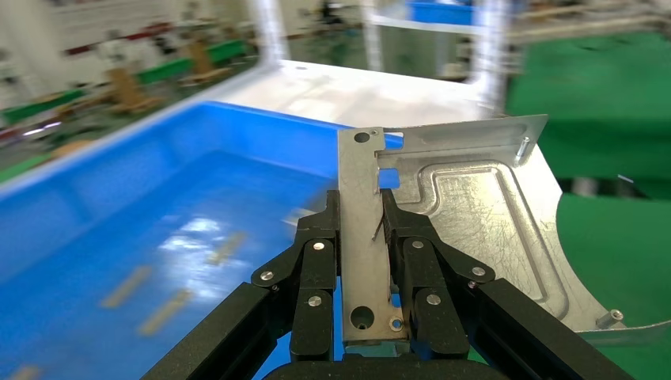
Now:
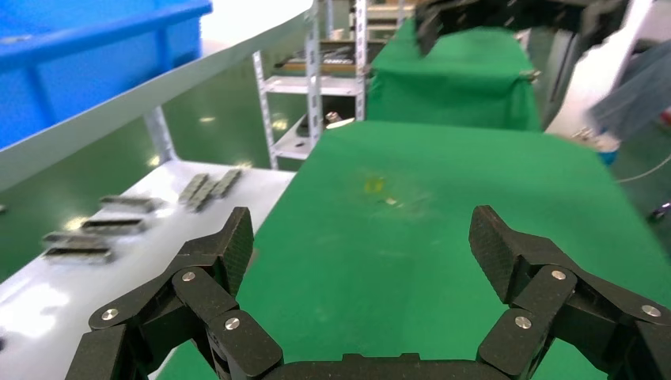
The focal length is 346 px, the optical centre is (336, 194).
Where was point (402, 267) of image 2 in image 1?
out of view
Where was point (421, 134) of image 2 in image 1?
[599, 207]
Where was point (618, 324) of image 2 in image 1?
on the gripper
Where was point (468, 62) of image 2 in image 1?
[626, 100]
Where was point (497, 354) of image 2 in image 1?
on the gripper
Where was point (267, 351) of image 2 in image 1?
on the gripper
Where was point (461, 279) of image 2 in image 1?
out of view
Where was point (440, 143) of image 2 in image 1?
[630, 221]
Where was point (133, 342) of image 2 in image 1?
on the gripper
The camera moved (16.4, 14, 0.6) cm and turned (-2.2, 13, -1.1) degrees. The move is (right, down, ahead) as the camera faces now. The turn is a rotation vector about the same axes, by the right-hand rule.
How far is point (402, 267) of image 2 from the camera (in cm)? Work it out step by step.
Match in image 1: out of view, so can't triangulate
Depth by eye: about 46.1 cm
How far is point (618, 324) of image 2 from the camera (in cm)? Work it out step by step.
Match in image 1: it moves with the camera, so can't triangulate
Depth by eye: about 9.2 cm
